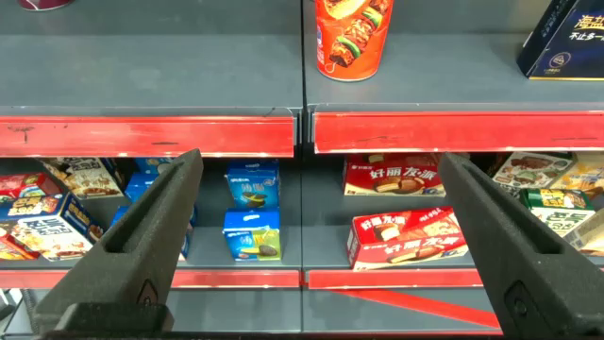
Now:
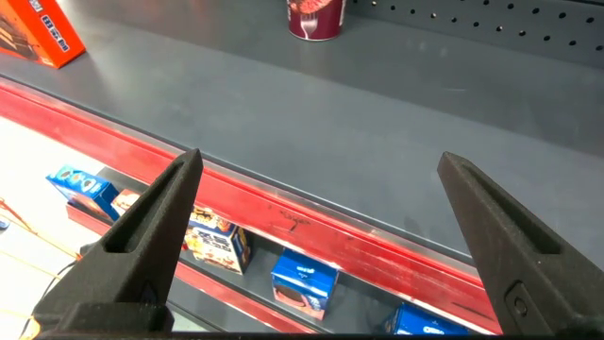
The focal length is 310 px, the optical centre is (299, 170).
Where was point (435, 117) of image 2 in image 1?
[154, 30]
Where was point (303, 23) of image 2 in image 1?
out of view
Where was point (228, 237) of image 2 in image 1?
[57, 215]
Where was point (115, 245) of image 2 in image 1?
on the gripper
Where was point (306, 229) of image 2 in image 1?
[35, 135]
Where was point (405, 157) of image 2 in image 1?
[120, 61]
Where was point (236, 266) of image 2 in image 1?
[88, 247]
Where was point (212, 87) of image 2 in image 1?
out of view
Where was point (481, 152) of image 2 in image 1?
[186, 43]
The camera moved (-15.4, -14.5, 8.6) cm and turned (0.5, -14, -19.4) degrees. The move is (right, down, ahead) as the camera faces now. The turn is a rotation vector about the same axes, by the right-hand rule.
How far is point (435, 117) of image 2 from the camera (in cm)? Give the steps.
Same point in image 1: (154, 30)
Lens distortion: small
Corrected for the turn = (154, 30) rotated by (-0.5, 14, 19.4) degrees = (287, 16)
Shift in x = 287 - 435 = -148 px
Pixels from centre = 287 - 299 = -12 px
Depth = (focal length × move right - pixels from centre × move ahead) / shift = (310 × (-15.4) - (-12) × 8.6) / (-148) = (-4774 - (-103.2)) / (-148) = -4670.8 / (-148) = 31.6 cm
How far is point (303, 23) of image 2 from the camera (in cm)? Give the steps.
Same point in image 1: out of view, so can't triangulate
Depth by eye ≈ 37.4 cm
